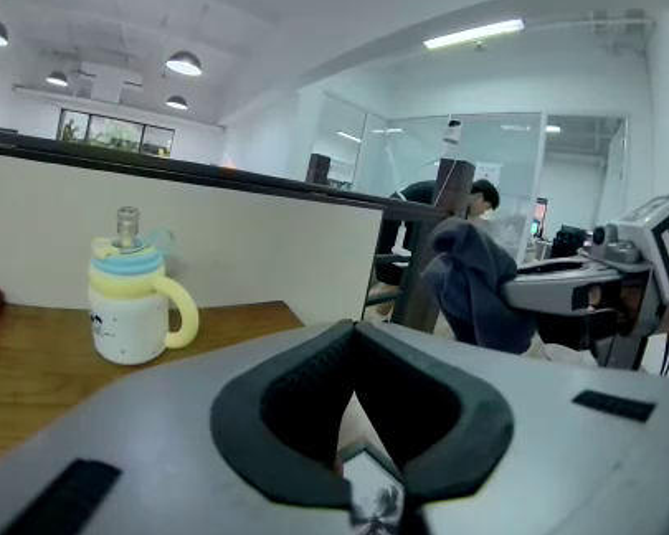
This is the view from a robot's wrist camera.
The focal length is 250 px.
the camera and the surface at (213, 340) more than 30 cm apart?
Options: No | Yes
Yes
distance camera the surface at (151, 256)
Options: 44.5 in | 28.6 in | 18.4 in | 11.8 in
11.8 in
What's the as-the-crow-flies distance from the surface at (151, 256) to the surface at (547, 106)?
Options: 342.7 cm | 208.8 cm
342.7 cm
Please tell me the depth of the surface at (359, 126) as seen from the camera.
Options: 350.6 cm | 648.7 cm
350.6 cm
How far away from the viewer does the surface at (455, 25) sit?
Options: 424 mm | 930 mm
930 mm
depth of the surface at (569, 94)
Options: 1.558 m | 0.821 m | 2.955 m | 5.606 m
1.558 m
